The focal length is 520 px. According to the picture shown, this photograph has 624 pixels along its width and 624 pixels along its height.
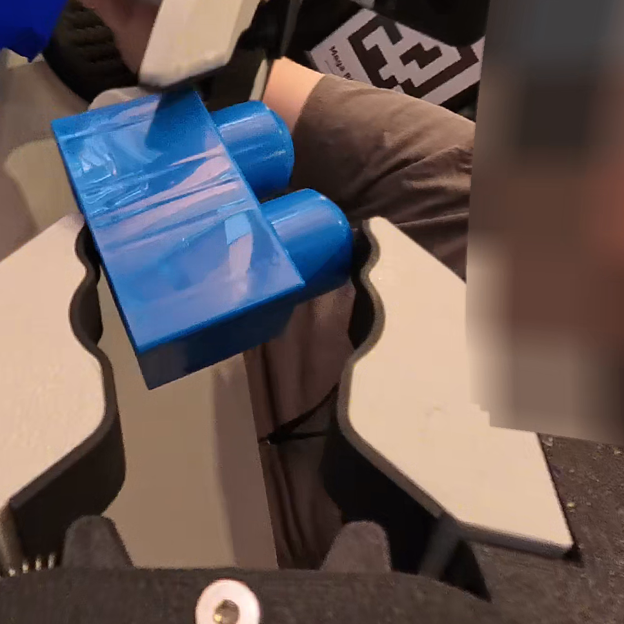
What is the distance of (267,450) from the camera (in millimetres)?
476

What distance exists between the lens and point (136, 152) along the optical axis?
114 millimetres

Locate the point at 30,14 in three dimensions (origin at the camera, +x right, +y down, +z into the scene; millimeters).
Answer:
(-177, -189, 284)

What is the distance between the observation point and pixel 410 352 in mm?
91

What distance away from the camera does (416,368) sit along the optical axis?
88 mm

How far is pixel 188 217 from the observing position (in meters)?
0.110

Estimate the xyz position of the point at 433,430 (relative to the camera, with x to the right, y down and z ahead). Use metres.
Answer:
(0.016, 0.016, 0.079)

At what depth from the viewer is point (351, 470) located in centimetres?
7.7

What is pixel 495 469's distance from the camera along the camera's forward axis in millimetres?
75

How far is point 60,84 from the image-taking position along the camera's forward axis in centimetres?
37.2

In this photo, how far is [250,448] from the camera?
417 mm

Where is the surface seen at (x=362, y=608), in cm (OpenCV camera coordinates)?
(0.4, 2.8, 5.5)
